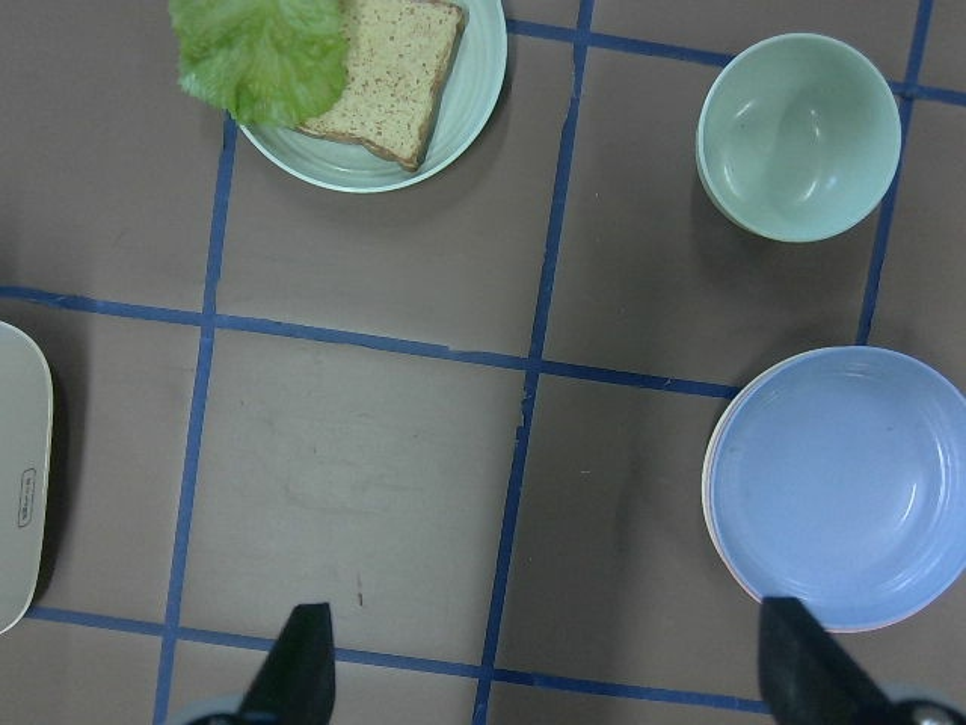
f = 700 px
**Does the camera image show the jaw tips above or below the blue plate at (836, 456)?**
In the camera image, the jaw tips are below the blue plate at (836, 456).

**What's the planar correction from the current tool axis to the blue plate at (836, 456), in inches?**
The in-plane displacement from the gripper axis to the blue plate at (836, 456) amounts to 9.8 in right and 2.0 in down.

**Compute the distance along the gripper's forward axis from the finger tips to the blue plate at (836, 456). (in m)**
For the fingertips to be even with the blue plate at (836, 456), the arm must advance 0.359 m.

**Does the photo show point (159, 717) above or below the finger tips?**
In the photo, point (159, 717) is below the finger tips.

